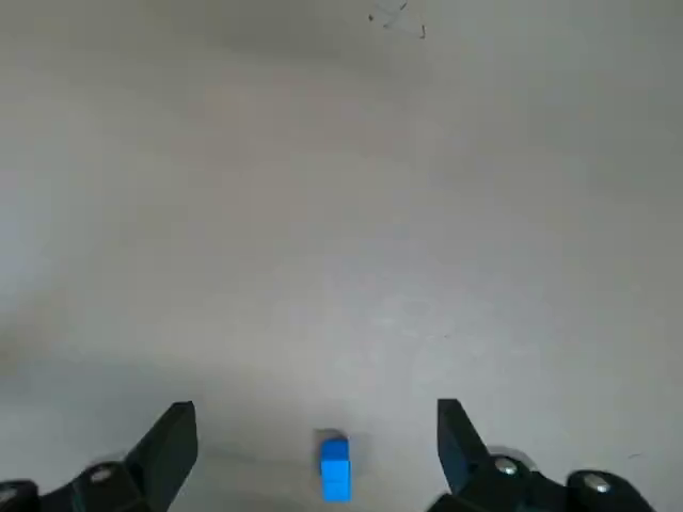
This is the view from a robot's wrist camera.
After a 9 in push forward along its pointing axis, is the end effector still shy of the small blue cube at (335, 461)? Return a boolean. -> false
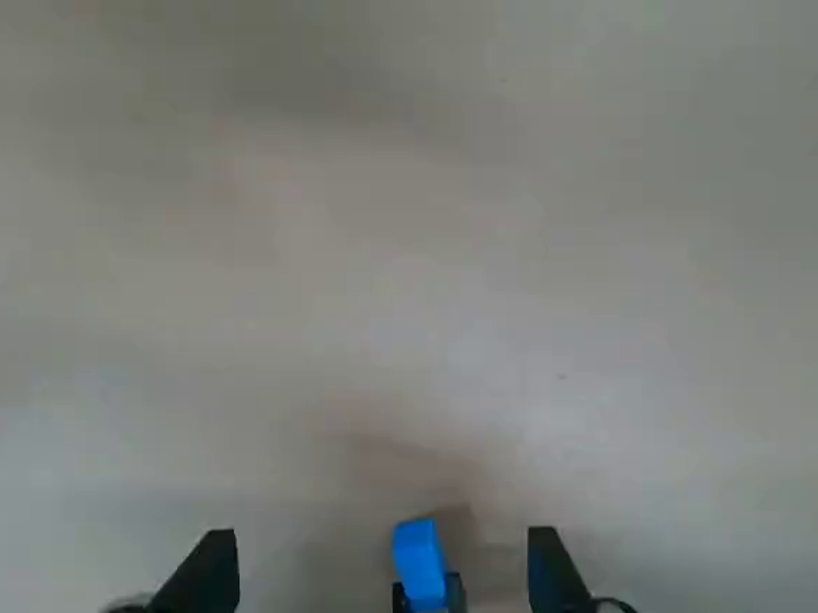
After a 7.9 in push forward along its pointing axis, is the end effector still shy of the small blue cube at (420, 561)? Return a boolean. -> false
